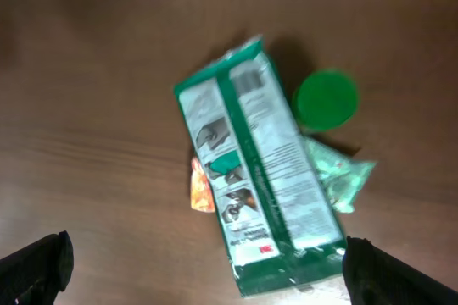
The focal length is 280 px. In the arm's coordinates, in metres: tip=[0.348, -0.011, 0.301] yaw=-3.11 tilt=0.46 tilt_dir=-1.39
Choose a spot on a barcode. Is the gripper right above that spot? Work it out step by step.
Barcode: pixel (248, 81)
Where the gripper would land: (217, 185)
Error right in the picture ≈ 0.039 m
Error up in the picture ≈ 0.133 m
Picture right, in the arm's axes = (cos(yaw), sin(yaw)) = (cos(-3.11), sin(-3.11)) = (-1.000, -0.032)
Picture up, in the arm's axes = (-sin(yaw), cos(yaw)) = (0.032, -1.000)
Move = error right × picture right + error up × picture up = 0.039 × (-1.000, -0.032) + 0.133 × (0.032, -1.000) = (-0.035, -0.134) m
Target = tip + move = (0.348, -0.011) + (-0.035, -0.134) = (0.313, -0.145) m
Length of the move = √((-0.035)² + (-0.134)²) = 0.138 m
Lined up (within 0.02 m)? 0.138 ≥ 0.02, so no
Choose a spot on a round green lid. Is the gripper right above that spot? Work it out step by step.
Round green lid: pixel (325, 101)
Where the gripper would land: (217, 185)
Error right in the picture ≈ 0.122 m
Error up in the picture ≈ 0.098 m
Picture right, in the arm's axes = (cos(yaw), sin(yaw)) = (cos(-3.11), sin(-3.11)) = (-1.000, -0.032)
Picture up, in the arm's axes = (-sin(yaw), cos(yaw)) = (0.032, -1.000)
Move = error right × picture right + error up × picture up = 0.122 × (-1.000, -0.032) + 0.098 × (0.032, -1.000) = (-0.119, -0.102) m
Target = tip + move = (0.348, -0.011) + (-0.119, -0.102) = (0.229, -0.113) m
Length of the move = √((-0.119)² + (-0.102)²) = 0.157 m
Lined up (within 0.02 m)? 0.157 ≥ 0.02, so no
